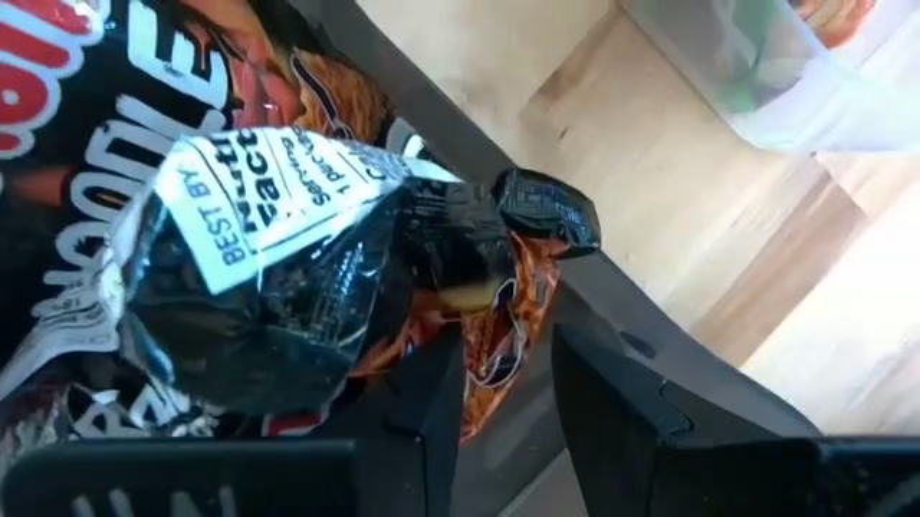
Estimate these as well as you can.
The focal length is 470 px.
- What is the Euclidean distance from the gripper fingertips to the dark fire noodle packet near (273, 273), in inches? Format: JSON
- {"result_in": 2.3}
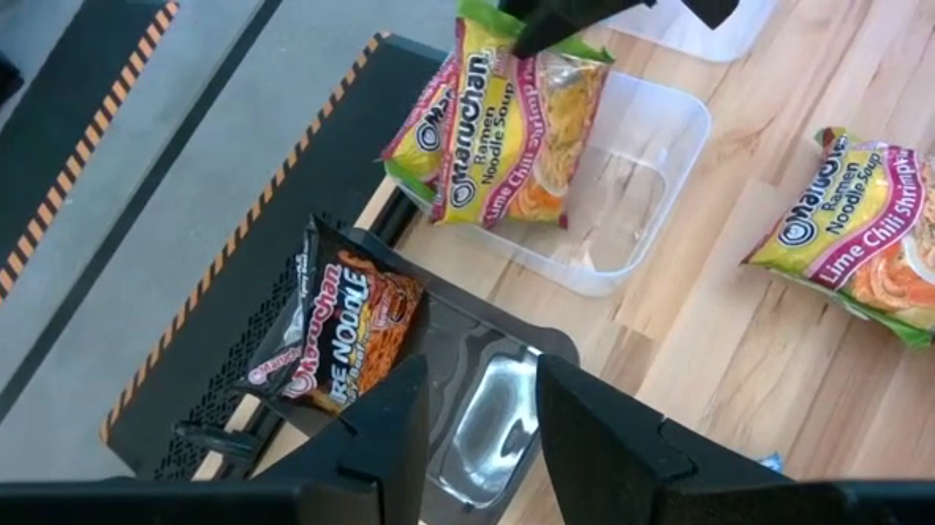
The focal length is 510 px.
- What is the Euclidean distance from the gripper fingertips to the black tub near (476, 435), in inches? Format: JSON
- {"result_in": 11.4}
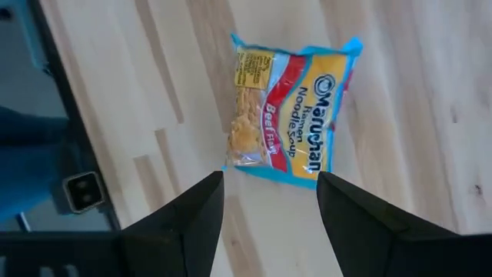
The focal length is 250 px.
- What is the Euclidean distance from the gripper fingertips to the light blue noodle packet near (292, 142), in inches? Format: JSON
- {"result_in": 5.1}
